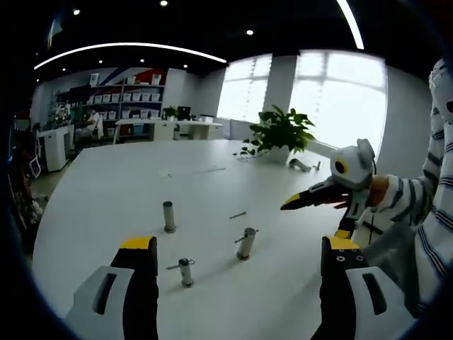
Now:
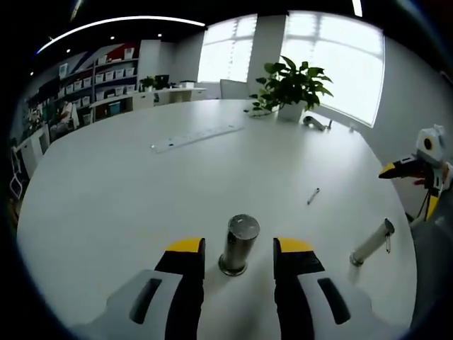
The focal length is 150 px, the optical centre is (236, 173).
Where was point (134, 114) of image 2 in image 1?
[152, 145]
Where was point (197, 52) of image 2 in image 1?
[218, 88]
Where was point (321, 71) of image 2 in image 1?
[305, 117]
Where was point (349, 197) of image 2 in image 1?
[276, 222]
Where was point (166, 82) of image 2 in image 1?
[188, 114]
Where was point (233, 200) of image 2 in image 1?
[188, 207]
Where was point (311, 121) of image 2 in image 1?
[295, 163]
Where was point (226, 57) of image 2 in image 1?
[244, 96]
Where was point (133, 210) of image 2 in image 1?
[139, 201]
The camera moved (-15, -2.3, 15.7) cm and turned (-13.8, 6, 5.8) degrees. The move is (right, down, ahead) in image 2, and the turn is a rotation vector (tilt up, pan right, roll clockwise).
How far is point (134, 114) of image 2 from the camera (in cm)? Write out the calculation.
Match in image 1: (152, 145)
Lens distortion: too large to triangulate
Depth by eye ≈ 55.0 cm
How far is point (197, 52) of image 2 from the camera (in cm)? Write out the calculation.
Match in image 1: (218, 88)
Lens distortion: too large to triangulate
Depth by eye ≈ 312.4 cm
